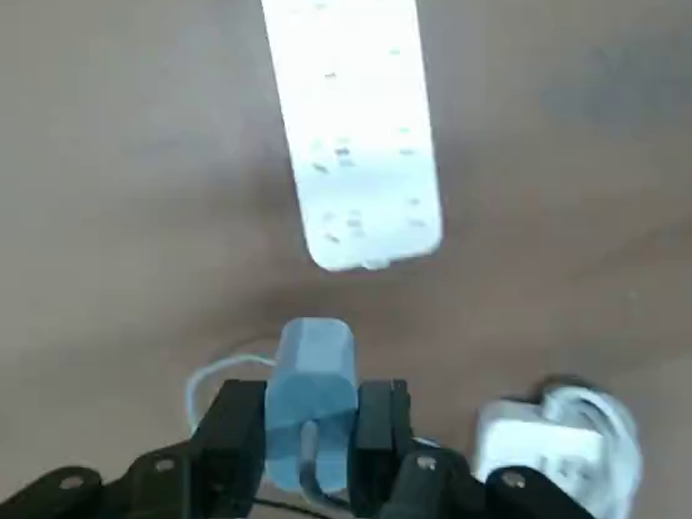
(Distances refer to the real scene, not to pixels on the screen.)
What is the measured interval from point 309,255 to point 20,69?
195mm

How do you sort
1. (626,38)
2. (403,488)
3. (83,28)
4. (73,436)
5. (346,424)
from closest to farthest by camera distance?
(403,488)
(346,424)
(83,28)
(626,38)
(73,436)

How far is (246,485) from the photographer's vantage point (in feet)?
0.36

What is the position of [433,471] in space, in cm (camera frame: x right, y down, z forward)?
(1.8, 4.3, 9.9)

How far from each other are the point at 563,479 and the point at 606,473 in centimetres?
2.7

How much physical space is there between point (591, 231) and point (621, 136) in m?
0.06

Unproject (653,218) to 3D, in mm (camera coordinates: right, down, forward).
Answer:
(210, -28, 329)

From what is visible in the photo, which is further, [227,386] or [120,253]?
[120,253]

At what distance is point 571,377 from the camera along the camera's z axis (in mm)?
357

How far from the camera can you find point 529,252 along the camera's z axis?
0.33 m

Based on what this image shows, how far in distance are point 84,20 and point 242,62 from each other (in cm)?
8.8

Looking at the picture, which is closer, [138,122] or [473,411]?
[138,122]

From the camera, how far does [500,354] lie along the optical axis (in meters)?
0.34

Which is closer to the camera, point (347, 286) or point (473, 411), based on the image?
point (347, 286)

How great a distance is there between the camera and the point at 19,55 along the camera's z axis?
0.868 feet

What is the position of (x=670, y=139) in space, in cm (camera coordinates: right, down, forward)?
(21.3, -7.9, 31.6)

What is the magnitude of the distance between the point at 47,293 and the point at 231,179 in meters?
0.14

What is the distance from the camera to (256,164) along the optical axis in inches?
11.54

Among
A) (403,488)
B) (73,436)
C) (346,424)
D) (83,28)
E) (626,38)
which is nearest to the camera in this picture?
(403,488)

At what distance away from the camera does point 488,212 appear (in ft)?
1.04

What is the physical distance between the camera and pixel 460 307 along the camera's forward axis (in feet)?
1.09

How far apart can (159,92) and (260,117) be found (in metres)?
0.06

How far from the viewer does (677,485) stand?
395 mm
